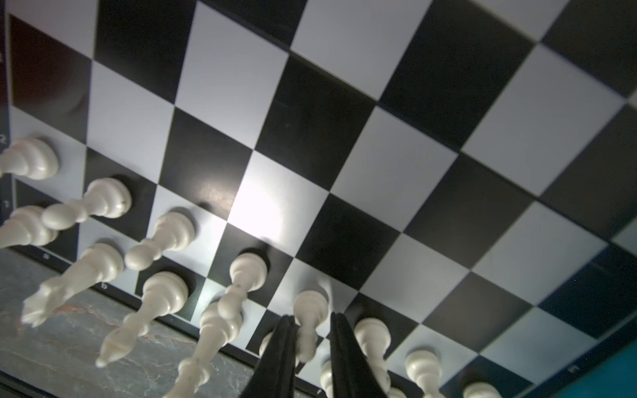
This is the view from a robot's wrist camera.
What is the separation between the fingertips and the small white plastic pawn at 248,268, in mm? 34 mm
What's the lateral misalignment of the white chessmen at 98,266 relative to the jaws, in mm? left 93 mm
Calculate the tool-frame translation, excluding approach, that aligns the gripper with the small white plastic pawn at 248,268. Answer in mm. left 25 mm, up 22 mm
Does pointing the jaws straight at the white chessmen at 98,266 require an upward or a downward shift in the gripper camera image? up
